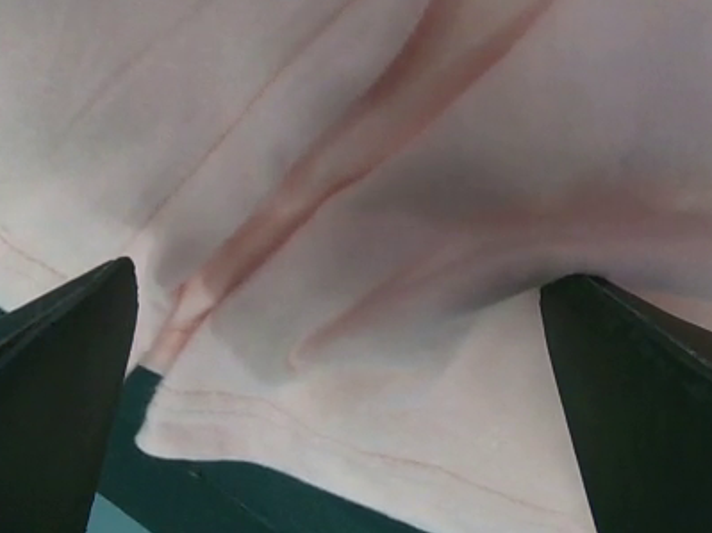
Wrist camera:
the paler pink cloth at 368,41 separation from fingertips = 2 inches
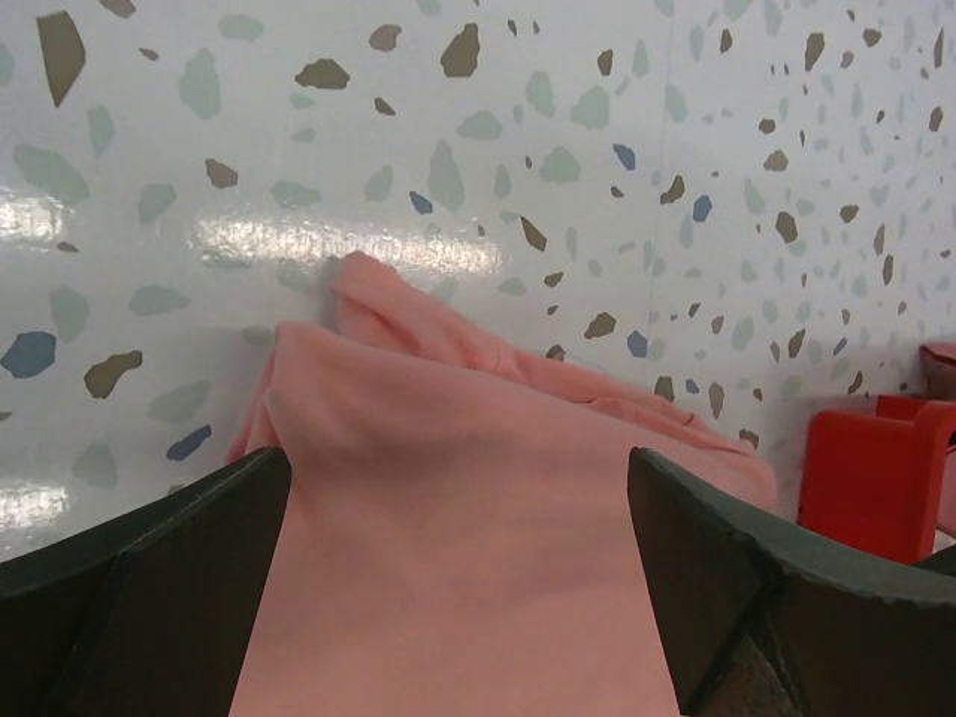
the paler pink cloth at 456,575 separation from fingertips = 5 inches
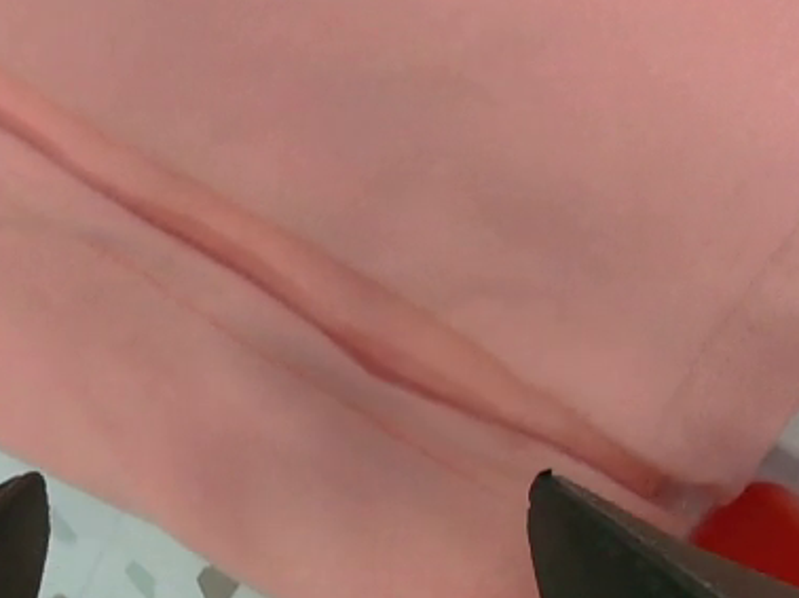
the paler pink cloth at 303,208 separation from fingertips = 3 inches
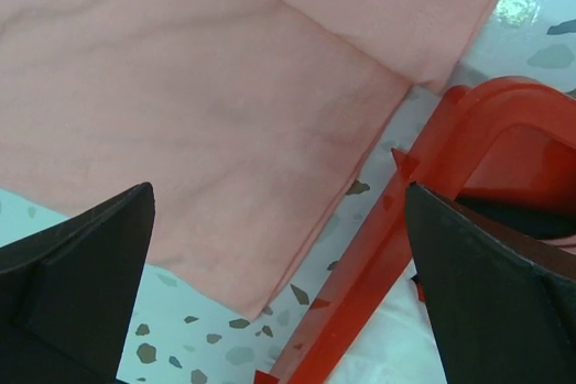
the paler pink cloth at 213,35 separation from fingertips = 4 inches
